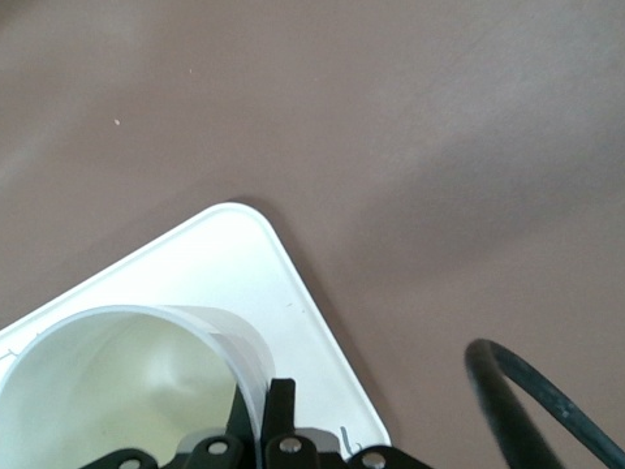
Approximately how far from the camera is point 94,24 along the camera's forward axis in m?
0.356

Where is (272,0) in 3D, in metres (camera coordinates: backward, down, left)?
(-0.343, -0.162, 0.028)

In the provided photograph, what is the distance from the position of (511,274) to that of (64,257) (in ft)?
1.047

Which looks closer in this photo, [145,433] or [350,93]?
[145,433]

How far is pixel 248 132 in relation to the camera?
0.351 meters

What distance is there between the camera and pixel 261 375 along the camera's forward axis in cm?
16.8

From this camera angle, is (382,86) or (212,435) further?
(382,86)

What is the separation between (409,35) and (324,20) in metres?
0.058

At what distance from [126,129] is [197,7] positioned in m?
0.100

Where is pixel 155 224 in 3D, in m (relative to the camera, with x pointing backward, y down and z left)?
(-0.362, -0.007, 0.114)

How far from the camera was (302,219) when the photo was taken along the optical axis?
35.2cm

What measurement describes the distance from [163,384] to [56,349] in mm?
58

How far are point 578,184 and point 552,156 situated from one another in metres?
0.025

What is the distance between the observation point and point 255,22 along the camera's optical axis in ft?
1.133

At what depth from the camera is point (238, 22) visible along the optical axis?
1.136 feet

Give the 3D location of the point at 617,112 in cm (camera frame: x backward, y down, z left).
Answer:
(-32.7, -7.9, -19.8)

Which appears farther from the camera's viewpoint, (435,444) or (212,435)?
(435,444)

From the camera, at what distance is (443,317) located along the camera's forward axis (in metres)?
0.347

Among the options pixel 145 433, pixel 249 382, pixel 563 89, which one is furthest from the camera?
pixel 563 89

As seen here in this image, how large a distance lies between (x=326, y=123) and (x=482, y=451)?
25.0 centimetres

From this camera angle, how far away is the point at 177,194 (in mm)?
358

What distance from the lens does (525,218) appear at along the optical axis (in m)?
0.337

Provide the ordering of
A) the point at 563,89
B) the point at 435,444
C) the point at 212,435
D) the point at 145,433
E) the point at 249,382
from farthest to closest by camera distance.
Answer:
the point at 435,444 > the point at 563,89 > the point at 145,433 > the point at 249,382 > the point at 212,435
